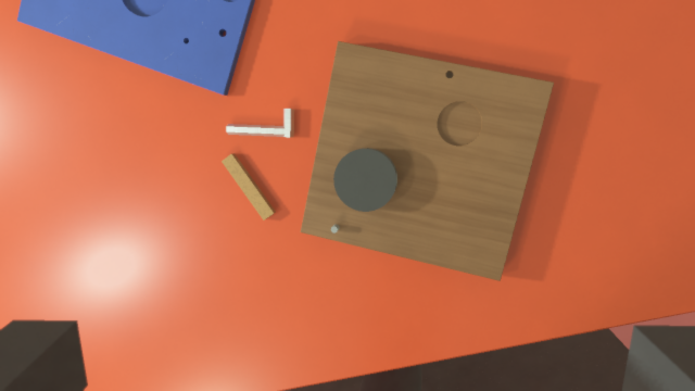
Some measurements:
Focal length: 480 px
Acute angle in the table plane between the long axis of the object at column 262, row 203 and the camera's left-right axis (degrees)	54
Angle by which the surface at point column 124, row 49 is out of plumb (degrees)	90
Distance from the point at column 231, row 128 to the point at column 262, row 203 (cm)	7
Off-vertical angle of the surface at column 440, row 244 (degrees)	90
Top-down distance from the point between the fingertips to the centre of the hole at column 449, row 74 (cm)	9
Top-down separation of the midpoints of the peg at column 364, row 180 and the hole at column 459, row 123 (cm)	9
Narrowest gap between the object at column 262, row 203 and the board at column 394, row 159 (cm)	3
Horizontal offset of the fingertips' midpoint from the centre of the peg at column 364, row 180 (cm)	3
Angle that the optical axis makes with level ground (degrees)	78
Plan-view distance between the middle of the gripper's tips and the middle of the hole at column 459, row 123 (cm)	6
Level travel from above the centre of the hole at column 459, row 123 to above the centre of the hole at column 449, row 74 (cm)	4
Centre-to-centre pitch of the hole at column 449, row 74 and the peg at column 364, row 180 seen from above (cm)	10
